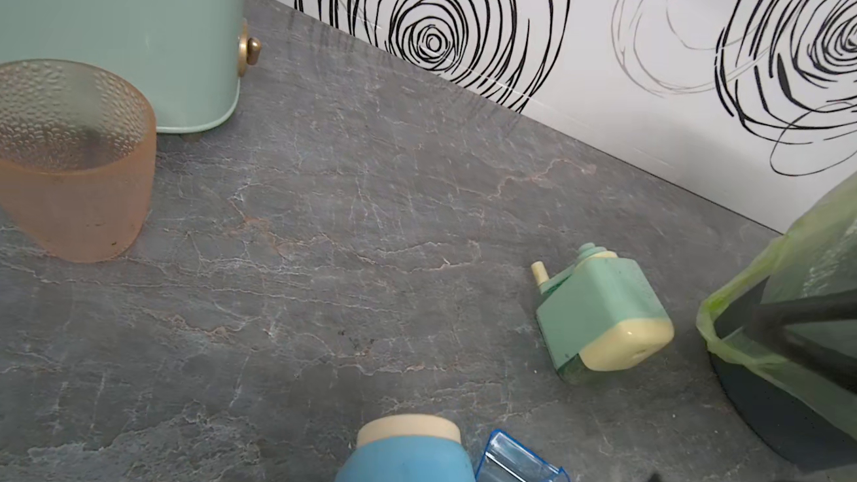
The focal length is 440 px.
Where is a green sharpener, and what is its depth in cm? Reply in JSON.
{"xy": [606, 325], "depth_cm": 29.4}
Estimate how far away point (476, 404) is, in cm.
30.1
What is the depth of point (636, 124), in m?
0.61
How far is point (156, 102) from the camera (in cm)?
28.1
